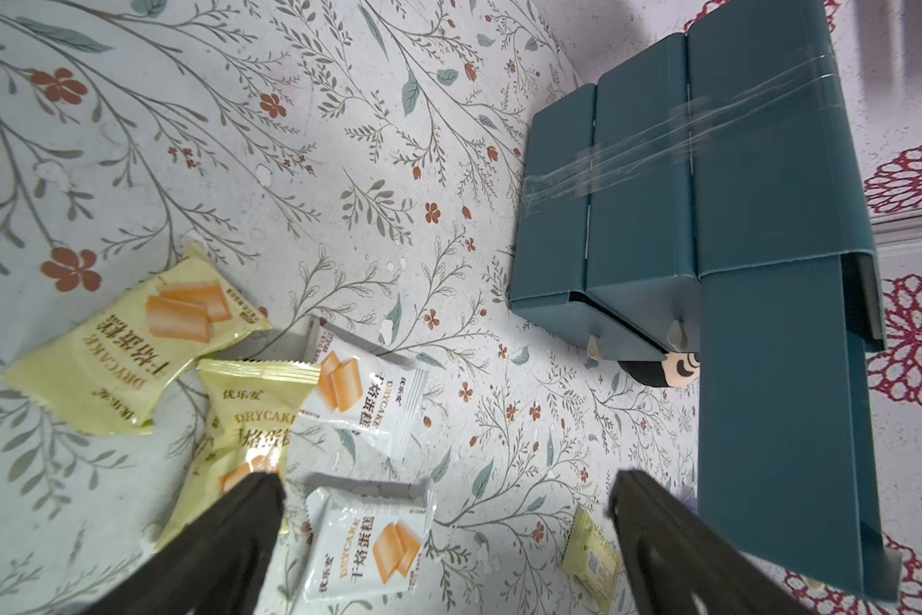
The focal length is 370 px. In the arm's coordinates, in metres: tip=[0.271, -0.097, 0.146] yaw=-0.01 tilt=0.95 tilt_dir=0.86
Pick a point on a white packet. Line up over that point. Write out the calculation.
White packet: pixel (366, 398)
Where the gripper would land: (280, 424)
Offset right in the picture ~ 0.042 m
Offset up in the picture ~ 0.010 m
Picture right, in the arm's axes = (cos(yaw), sin(yaw)) = (cos(-0.01), sin(-0.01)) = (1.000, -0.010)
Picture up, in the arm's axes = (-sin(yaw), cos(yaw)) = (0.010, 1.000)
Move = offset right * picture right + offset up * picture up = 0.042 * (1.000, -0.010) + 0.010 * (0.010, 1.000) = (0.042, 0.010) m
Target = tip + move = (0.271, -0.097) + (0.042, 0.010) = (0.313, -0.087) m
Distance to move = sqrt(0.042**2 + 0.010**2) = 0.043 m
Lined up before moving (within 0.02 m)? 0.043 >= 0.02, so no
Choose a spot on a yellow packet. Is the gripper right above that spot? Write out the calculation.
Yellow packet: pixel (98, 377)
Where the gripper would land: (280, 424)
Offset right in the picture ~ -0.074 m
Offset up in the picture ~ 0.025 m
Picture right, in the arm's axes = (cos(yaw), sin(yaw)) = (cos(-0.01), sin(-0.01)) = (1.000, -0.010)
Picture up, in the arm's axes = (-sin(yaw), cos(yaw)) = (0.010, 1.000)
Move = offset right * picture right + offset up * picture up = -0.074 * (1.000, -0.010) + 0.025 * (0.010, 1.000) = (-0.074, 0.026) m
Target = tip + move = (0.271, -0.097) + (-0.074, 0.026) = (0.197, -0.071) m
Distance to move = sqrt((-0.074)**2 + 0.026**2) = 0.078 m
Lined up (within 0.02 m)? 0.078 >= 0.02, so no
